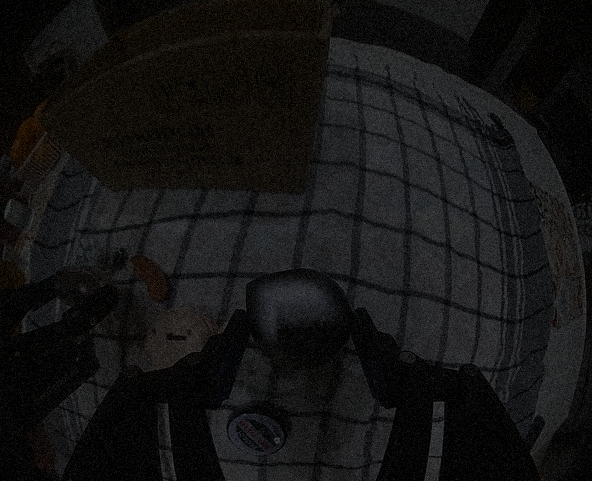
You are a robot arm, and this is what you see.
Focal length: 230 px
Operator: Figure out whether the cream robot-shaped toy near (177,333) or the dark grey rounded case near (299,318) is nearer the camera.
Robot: dark grey rounded case
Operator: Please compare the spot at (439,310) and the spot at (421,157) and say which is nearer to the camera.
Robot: spot at (439,310)
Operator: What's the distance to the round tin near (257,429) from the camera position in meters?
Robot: 0.134
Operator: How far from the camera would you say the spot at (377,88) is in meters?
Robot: 0.260
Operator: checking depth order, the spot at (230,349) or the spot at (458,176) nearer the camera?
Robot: spot at (230,349)
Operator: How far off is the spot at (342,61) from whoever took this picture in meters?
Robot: 0.278
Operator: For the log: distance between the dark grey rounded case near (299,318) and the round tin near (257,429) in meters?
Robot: 0.115
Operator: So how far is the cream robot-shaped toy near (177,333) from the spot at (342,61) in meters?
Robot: 0.437
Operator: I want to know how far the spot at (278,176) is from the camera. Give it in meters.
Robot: 0.173
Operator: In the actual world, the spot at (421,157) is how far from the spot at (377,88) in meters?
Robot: 0.141
